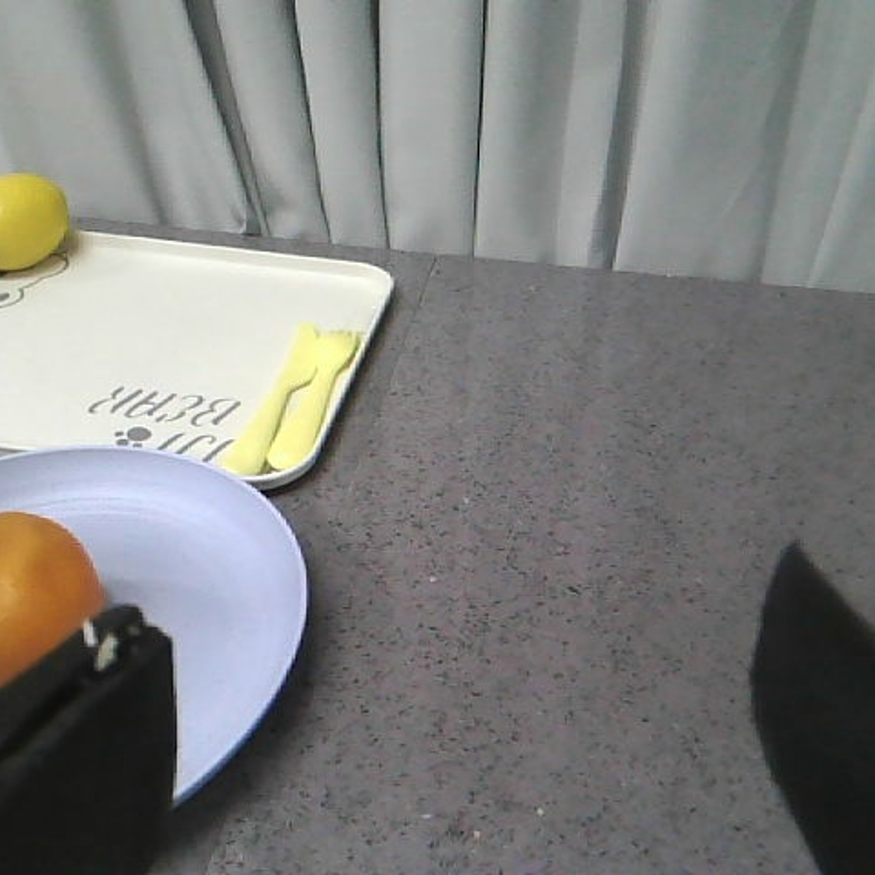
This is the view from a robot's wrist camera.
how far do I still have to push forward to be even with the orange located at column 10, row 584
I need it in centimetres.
19.9 cm

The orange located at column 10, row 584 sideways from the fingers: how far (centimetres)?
left by 16.7 cm

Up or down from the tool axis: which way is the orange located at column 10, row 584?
down

